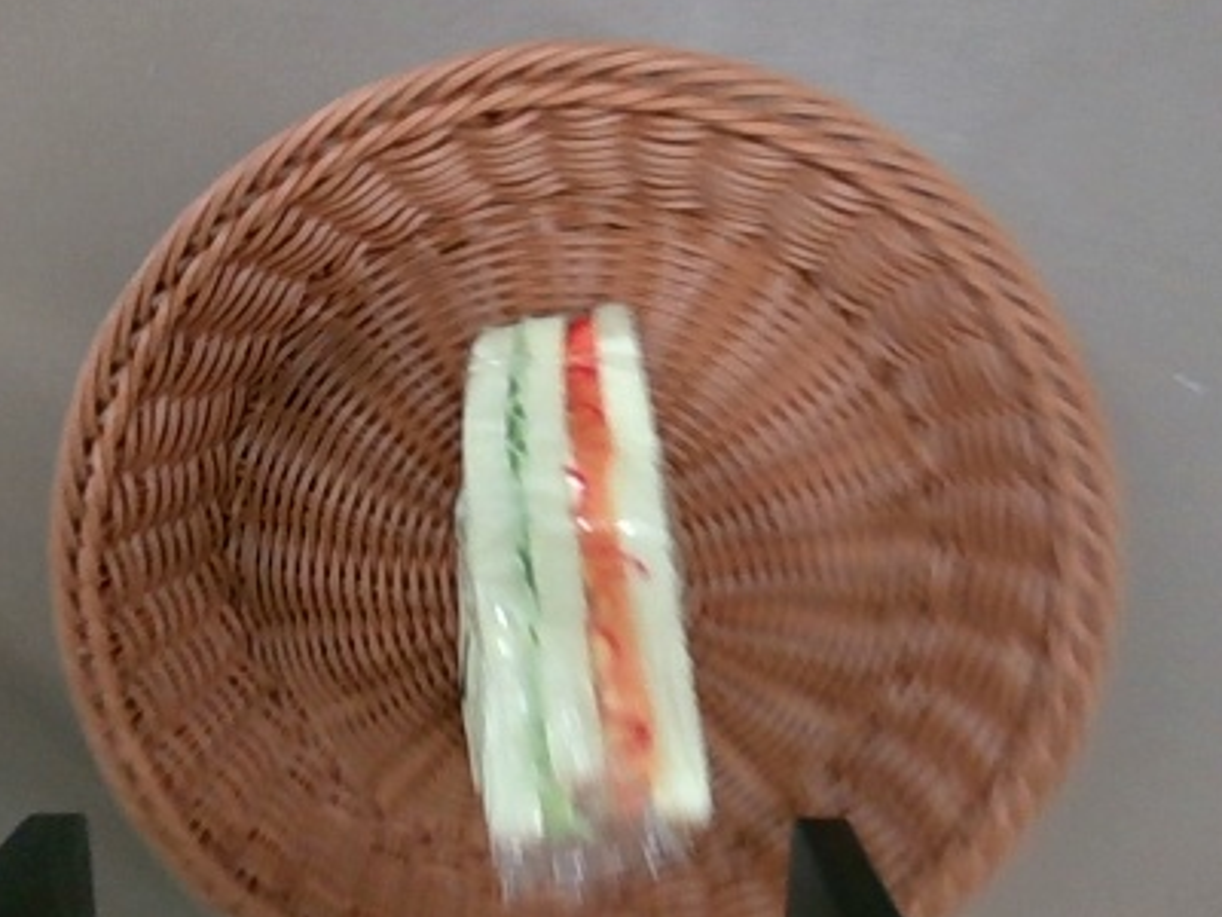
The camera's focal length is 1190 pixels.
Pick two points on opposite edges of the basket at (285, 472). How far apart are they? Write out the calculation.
Actual size ≈ 28.8 cm
Edge pixels: (55, 492), (1113, 598)
Size in the image = √((1113 - 55)² + (598 - 492)²) = 1063 px
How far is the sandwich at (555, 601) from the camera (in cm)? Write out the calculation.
Actual size ≈ 5.4 cm
Edge pixels: (462, 615), (683, 583)
Size in the image = √((683 - 462)² + (615 - 583)²) = 223 px
Distance from the camera = focal length × actual size / size in the image = 1190 × 5.4 / 223 = 28.8 cm
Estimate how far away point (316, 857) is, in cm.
37.1
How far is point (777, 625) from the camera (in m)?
0.369
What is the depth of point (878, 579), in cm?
36.4
